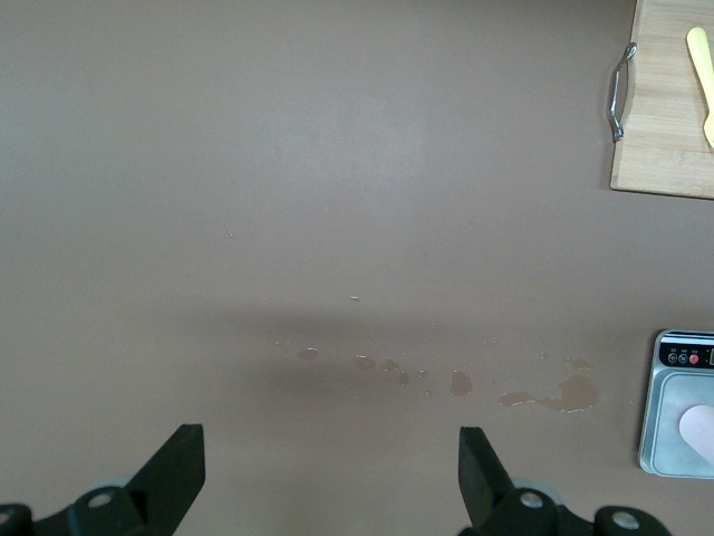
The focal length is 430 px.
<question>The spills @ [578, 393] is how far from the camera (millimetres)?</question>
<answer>About 592 millimetres</answer>
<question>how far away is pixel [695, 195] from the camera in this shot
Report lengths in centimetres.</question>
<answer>About 55.8 centimetres</answer>
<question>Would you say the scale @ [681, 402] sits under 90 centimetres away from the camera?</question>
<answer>Yes</answer>
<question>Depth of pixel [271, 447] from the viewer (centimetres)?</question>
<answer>About 59.1 centimetres</answer>
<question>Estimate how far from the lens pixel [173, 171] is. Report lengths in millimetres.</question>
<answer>About 541 millimetres</answer>
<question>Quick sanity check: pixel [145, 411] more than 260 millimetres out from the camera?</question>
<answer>Yes</answer>
